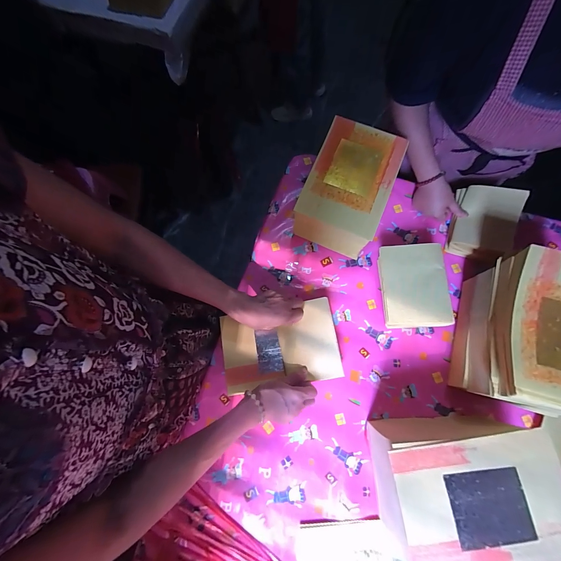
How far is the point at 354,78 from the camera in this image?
1.466 m

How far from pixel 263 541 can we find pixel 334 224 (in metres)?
0.602

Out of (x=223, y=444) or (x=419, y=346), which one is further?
(x=419, y=346)

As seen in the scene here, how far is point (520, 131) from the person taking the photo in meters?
0.457

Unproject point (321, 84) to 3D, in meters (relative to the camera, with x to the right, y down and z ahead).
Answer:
(0.227, -1.086, 1.526)

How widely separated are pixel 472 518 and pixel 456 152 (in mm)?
677

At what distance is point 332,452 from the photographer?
21.50 inches

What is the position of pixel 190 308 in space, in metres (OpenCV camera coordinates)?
(-0.175, 0.054, 0.535)

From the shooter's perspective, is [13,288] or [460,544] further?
[460,544]

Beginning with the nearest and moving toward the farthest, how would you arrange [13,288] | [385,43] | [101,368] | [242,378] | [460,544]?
[13,288] < [101,368] < [460,544] < [242,378] < [385,43]

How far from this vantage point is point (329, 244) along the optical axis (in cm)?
62.6

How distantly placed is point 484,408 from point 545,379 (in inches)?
8.02

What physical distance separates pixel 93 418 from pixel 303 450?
1.433 feet

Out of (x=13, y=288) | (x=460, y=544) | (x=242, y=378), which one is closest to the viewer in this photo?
(x=13, y=288)

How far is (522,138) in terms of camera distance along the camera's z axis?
1.558 feet

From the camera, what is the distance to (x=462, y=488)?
38.5 centimetres

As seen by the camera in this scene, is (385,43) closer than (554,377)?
No

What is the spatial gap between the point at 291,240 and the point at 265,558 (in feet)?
2.060

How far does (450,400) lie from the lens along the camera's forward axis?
1.850 ft

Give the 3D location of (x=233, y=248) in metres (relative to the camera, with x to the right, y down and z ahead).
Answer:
(-0.267, -0.180, 1.565)

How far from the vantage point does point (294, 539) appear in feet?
1.675

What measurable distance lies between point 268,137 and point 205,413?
161.5cm

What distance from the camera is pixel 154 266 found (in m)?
0.407
